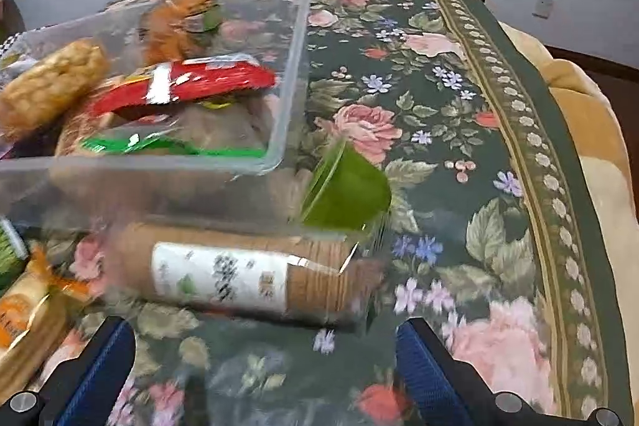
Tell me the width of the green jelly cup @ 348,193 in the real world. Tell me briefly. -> 3.5cm wide.
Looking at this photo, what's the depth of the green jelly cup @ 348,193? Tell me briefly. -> About 16.7cm.
